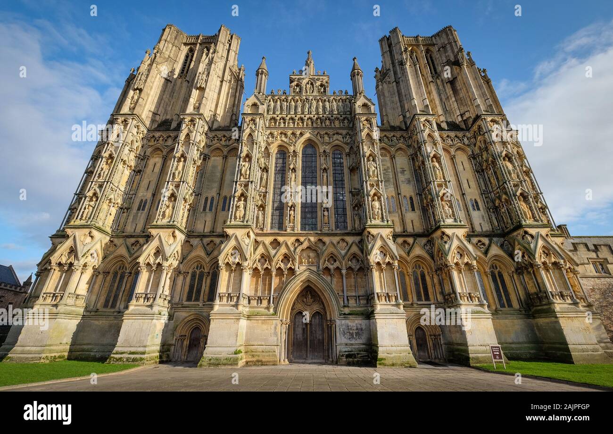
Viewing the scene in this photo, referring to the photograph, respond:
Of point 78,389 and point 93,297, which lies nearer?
point 78,389

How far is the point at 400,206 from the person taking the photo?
64.4ft

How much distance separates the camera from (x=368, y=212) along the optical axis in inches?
663

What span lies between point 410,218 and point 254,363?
15.1m

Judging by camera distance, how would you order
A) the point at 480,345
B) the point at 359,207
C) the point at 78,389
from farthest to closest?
the point at 359,207
the point at 480,345
the point at 78,389

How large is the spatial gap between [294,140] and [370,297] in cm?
1481

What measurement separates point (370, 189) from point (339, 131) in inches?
302

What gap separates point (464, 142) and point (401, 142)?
6.05 metres

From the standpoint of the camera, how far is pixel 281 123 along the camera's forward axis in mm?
22688

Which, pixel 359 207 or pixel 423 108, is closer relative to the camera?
pixel 359 207

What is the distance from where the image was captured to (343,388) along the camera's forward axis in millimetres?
7055

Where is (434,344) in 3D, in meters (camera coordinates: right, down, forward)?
(8.31, 8.28, 15.53)

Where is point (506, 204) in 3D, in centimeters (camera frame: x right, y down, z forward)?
(1548, -97, 1844)

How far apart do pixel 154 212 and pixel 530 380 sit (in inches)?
957

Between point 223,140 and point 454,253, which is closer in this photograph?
point 454,253

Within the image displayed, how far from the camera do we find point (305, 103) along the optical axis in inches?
941

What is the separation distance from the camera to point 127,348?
1352 cm

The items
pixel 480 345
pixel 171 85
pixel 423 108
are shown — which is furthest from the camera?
pixel 171 85

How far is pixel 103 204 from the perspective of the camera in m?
17.8

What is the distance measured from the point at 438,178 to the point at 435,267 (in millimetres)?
6875

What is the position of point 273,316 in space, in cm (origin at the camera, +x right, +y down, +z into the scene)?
(-209, 634, 1522)

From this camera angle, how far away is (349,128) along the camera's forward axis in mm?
22312

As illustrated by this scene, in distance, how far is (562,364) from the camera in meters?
12.9
